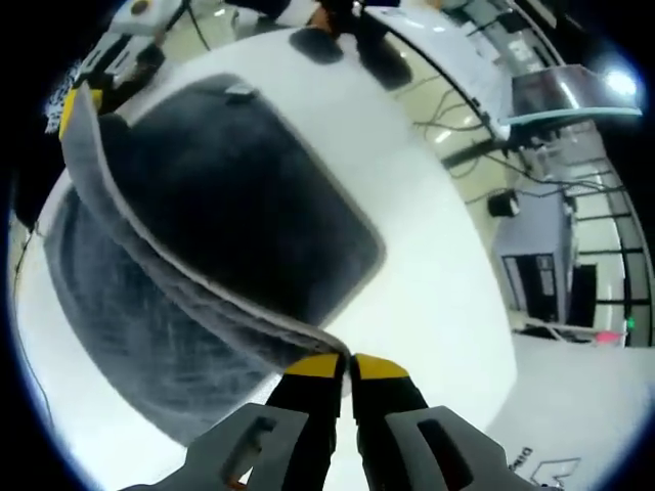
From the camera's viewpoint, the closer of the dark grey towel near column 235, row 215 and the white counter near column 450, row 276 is the dark grey towel.
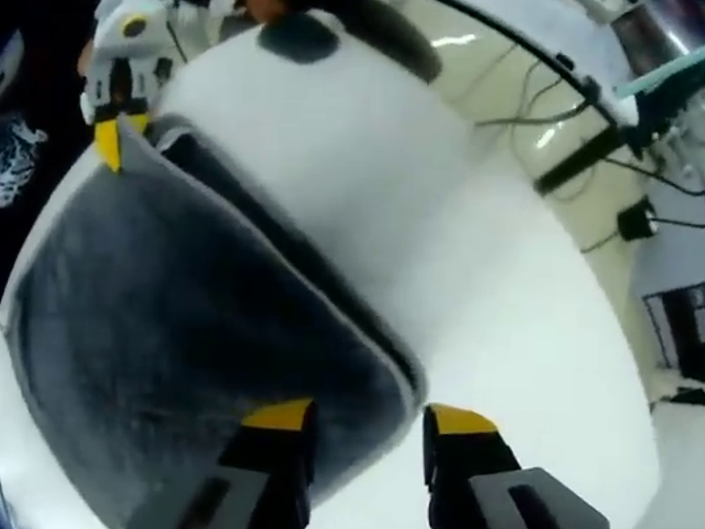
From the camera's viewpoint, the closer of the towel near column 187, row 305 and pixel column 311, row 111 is the towel near column 187, row 305.
